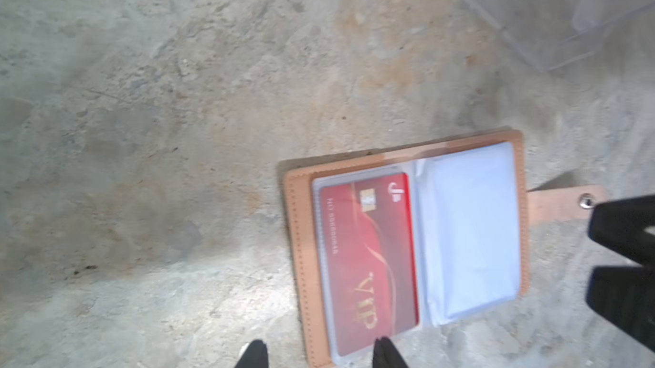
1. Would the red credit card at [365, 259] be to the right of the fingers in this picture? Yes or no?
Yes.
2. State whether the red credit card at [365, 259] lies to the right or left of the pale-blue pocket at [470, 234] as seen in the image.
Left.
